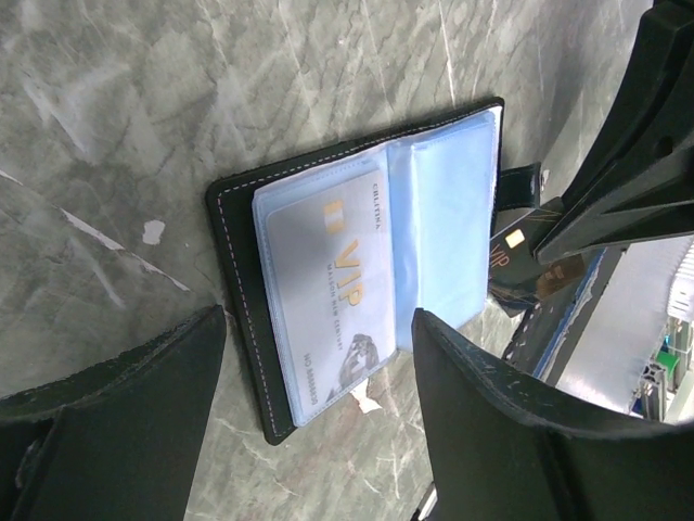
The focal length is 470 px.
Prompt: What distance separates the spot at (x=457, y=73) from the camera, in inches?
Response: 8.0 in

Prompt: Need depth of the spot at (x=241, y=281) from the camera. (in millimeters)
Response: 148 mm

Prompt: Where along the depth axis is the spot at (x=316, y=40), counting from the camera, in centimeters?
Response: 14.9 cm

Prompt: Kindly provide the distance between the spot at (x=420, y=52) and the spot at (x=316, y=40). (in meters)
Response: 0.053 m

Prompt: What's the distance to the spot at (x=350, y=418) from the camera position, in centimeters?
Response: 22.2 cm

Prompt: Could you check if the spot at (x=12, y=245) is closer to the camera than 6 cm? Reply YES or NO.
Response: NO

